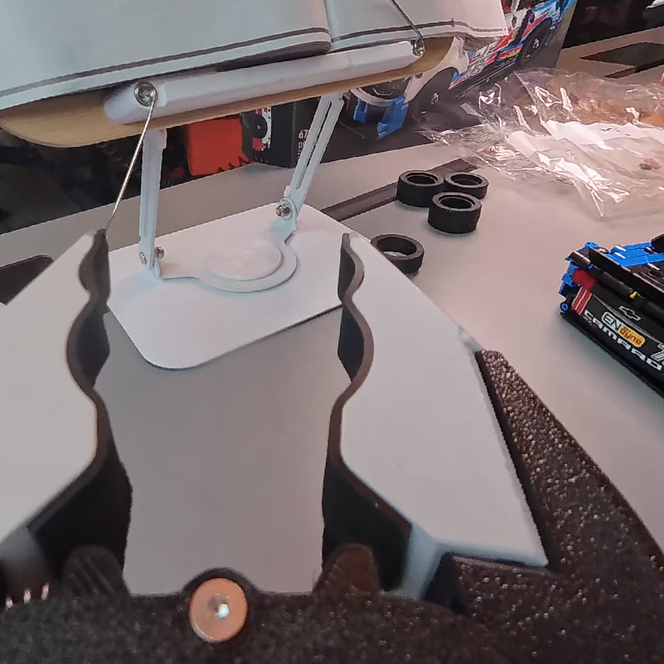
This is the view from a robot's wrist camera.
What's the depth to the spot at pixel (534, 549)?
About 7.0 cm.
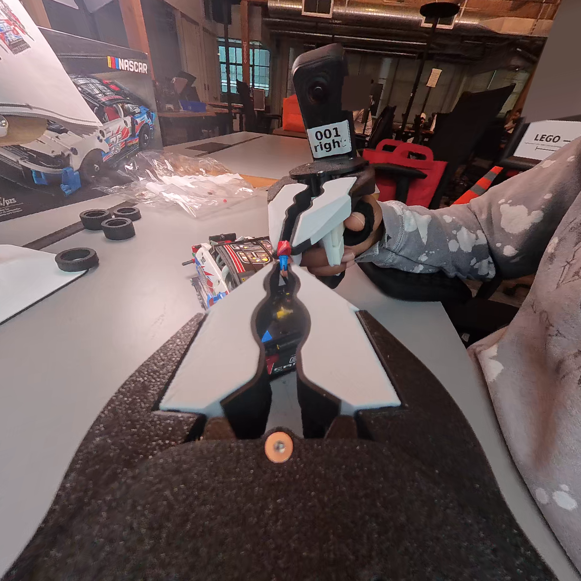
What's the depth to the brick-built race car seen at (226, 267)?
About 25.5 cm.
